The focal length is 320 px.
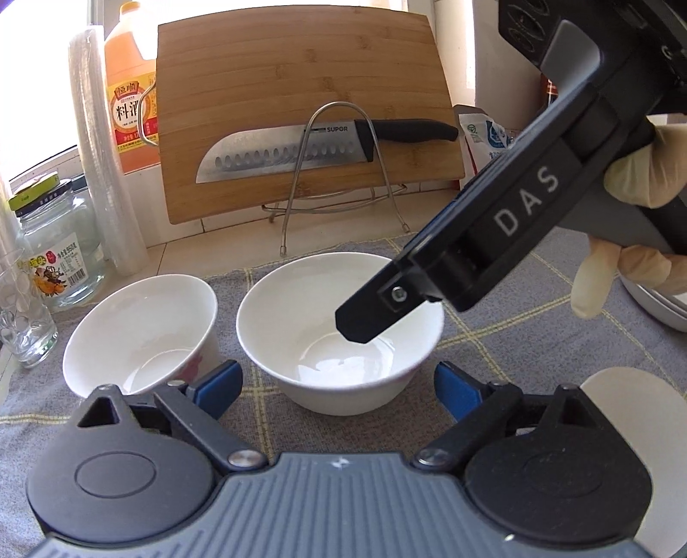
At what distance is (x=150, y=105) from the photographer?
28.9 cm

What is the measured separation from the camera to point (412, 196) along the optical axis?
457 millimetres

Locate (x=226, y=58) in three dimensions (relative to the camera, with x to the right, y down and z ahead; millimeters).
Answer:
(-122, -248, 265)

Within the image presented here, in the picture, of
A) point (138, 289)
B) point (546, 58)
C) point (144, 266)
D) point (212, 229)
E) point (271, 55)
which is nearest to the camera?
point (546, 58)

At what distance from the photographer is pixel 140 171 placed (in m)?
0.322

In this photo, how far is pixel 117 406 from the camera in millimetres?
71

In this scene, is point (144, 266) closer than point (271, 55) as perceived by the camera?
No

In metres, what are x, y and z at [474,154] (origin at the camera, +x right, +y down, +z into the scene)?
(0.189, -0.188, 0.394)

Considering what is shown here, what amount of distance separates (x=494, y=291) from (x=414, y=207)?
198mm

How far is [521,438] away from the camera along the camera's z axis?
59mm

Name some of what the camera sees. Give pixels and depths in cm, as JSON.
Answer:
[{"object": "knife", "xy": [326, 146], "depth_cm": 30.8}, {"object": "larger bowl", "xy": [300, 322], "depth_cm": 20.3}, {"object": "wooden cutting board", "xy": [301, 107], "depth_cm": 29.8}, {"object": "smaller bowl", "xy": [142, 331], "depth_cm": 19.5}]

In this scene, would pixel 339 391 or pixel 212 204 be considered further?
pixel 212 204

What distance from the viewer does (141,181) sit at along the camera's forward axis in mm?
329

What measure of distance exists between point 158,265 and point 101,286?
7.9cm

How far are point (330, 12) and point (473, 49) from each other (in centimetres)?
24.2

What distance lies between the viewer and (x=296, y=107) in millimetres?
297

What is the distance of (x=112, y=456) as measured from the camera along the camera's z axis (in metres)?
0.048

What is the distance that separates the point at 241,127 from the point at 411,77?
21.6 cm
